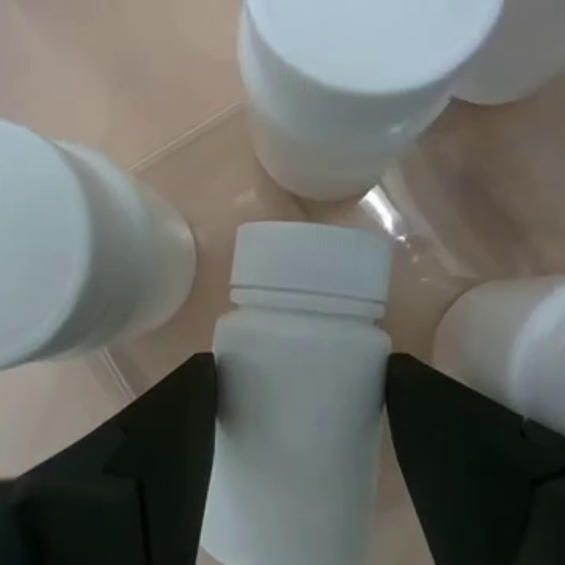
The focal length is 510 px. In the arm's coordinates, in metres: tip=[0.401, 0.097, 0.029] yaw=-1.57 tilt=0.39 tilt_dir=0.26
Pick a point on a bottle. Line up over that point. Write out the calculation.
Bottle: at (303, 346)
Spot straight below the gripper: (303, 375)
Offset right in the image ≈ 0.000 m
Offset up in the image ≈ 0.007 m
Image right, in the arm's axes = (cos(yaw), sin(yaw)) = (cos(-1.57), sin(-1.57)) = (0.001, -1.000)
Image up, in the arm's axes = (-sin(yaw), cos(yaw)) = (1.000, 0.001)
Move = offset right × image right + offset up × image up = 0.000 × (0.001, -1.000) + 0.007 × (1.000, 0.001) = (0.007, 0.000) m
Goal = tip + move = (0.401, 0.097) + (0.007, 0.000) = (0.408, 0.097) m
Distance to move = √(0.007² + 0.000²) = 0.007 m
Already lined up (within 0.02 m)? 0.007 < 0.02, so yes
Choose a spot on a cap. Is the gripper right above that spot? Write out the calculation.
Cap: at (300, 258)
Spot straight below the gripper: (303, 375)
Offset right in the image ≈ 0.000 m
Offset up in the image ≈ 0.025 m
Image right, in the arm's axes = (cos(yaw), sin(yaw)) = (cos(-1.57), sin(-1.57)) = (0.001, -1.000)
Image up, in the arm's axes = (-sin(yaw), cos(yaw)) = (1.000, 0.001)
Move = offset right × image right + offset up × image up = 0.000 × (0.001, -1.000) + 0.025 × (1.000, 0.001) = (0.025, 0.000) m
Goal = tip + move = (0.401, 0.097) + (0.025, 0.000) = (0.426, 0.097) m
Distance to move = √(0.025² + 0.000²) = 0.025 m
Lined up (within 0.02 m)? 0.025 ≥ 0.02, so no
